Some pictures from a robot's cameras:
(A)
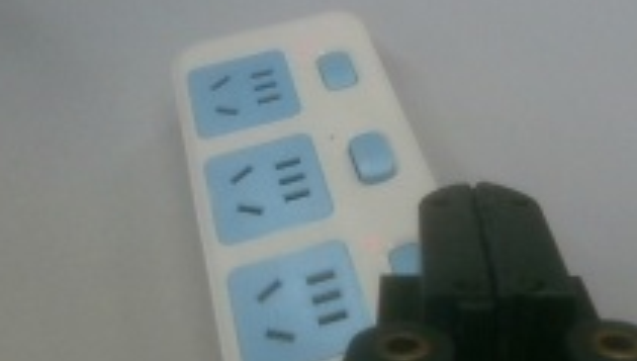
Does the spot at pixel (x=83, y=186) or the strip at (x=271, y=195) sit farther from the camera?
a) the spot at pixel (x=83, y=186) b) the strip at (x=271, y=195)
a) the spot at pixel (x=83, y=186)
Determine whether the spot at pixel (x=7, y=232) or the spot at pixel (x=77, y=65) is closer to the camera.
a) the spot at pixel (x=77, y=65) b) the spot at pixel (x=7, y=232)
b) the spot at pixel (x=7, y=232)
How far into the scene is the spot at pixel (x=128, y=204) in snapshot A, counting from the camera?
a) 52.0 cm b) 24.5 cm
b) 24.5 cm
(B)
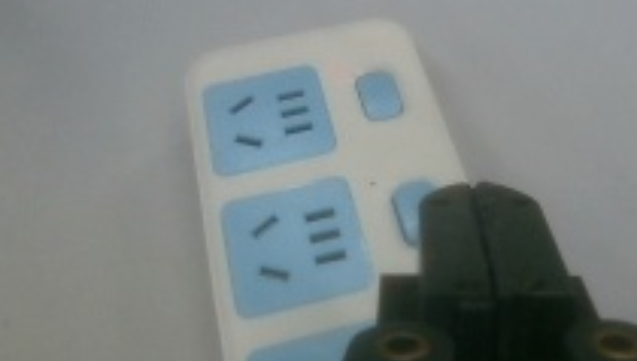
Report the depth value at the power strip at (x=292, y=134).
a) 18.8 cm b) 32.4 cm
a) 18.8 cm
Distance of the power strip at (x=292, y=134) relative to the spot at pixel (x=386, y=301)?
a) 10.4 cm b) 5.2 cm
a) 10.4 cm
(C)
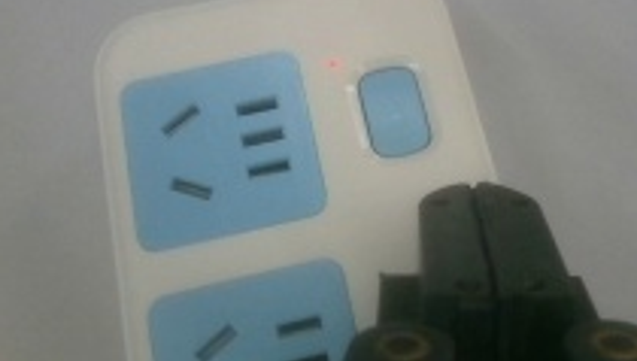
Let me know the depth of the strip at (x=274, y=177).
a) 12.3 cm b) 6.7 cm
a) 12.3 cm
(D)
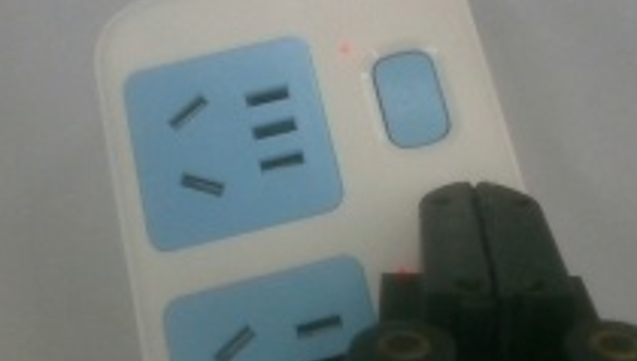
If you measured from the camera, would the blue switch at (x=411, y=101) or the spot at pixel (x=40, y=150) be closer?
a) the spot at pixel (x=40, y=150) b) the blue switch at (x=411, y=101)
b) the blue switch at (x=411, y=101)
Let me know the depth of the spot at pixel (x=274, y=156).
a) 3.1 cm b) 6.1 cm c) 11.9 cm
c) 11.9 cm
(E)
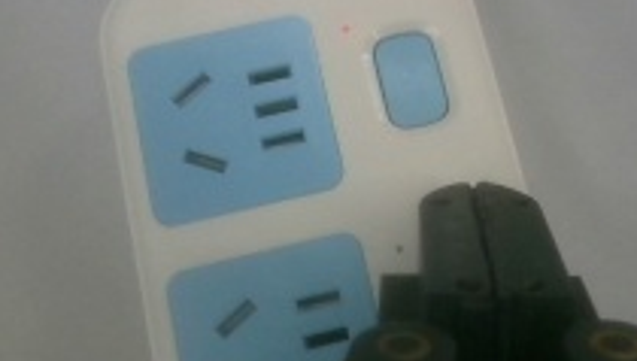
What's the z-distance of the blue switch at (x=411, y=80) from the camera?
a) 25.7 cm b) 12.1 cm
b) 12.1 cm
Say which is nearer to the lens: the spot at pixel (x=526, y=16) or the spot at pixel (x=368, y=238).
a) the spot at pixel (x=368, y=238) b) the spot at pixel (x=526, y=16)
a) the spot at pixel (x=368, y=238)
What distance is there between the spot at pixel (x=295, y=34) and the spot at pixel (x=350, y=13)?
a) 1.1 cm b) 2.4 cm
a) 1.1 cm
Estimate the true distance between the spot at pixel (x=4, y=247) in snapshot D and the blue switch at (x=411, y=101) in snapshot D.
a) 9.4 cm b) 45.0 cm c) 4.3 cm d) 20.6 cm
a) 9.4 cm
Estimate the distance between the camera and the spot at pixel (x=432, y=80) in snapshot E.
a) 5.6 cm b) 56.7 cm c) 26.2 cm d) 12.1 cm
d) 12.1 cm
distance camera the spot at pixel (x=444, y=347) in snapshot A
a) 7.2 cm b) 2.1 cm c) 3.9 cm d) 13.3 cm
a) 7.2 cm
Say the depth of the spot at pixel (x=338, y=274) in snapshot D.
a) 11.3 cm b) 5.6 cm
a) 11.3 cm
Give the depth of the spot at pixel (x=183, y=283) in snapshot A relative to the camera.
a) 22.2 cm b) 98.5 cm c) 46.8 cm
a) 22.2 cm
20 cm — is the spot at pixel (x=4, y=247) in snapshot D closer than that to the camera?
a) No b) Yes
b) Yes
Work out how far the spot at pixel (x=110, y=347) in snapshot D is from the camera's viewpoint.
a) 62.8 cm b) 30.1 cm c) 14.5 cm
c) 14.5 cm
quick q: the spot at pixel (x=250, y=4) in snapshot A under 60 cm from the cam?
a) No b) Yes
b) Yes
